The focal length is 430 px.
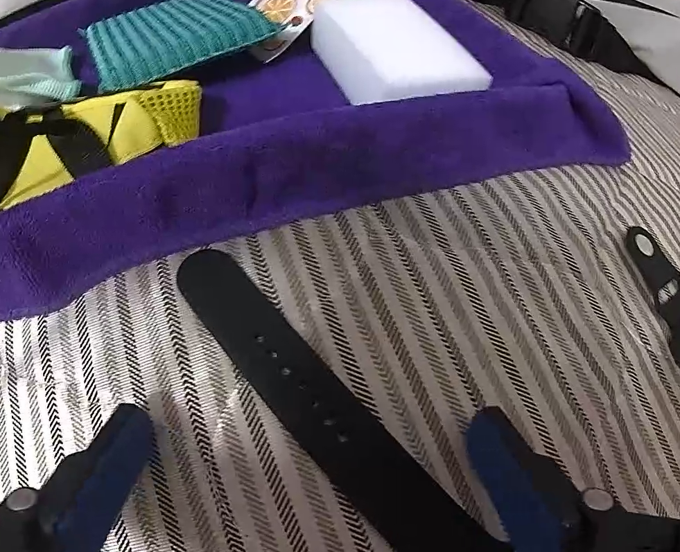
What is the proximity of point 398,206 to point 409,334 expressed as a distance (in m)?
0.051

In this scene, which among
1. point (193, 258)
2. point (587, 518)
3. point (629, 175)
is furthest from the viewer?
point (629, 175)

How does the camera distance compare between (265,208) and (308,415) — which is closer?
(308,415)

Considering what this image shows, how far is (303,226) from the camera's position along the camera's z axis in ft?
0.479

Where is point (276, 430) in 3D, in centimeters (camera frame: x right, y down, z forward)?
(-1.7, 4.2, 11.0)

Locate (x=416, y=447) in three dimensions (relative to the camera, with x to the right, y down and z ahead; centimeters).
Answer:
(2.2, 4.7, 11.0)

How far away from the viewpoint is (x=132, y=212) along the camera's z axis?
0.114 metres

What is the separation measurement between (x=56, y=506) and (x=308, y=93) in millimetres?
181

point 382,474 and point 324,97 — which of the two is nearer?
point 382,474

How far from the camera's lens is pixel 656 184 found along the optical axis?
183 mm

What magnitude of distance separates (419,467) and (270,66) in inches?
7.39

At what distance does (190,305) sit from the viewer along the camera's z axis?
0.126 m

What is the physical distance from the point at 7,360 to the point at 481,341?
0.159m

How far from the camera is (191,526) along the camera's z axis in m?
0.093

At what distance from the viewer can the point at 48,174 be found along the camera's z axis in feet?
0.386

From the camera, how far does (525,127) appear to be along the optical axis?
153mm

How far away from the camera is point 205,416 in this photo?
0.360 ft

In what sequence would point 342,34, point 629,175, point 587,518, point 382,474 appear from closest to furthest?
1. point 587,518
2. point 382,474
3. point 342,34
4. point 629,175

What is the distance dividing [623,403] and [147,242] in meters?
0.168

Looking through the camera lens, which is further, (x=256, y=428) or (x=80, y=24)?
(x=80, y=24)

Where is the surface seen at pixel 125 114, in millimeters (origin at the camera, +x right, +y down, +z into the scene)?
(-71, -56, 123)

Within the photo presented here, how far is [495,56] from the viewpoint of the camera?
17.5cm

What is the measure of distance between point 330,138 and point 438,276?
0.185 ft
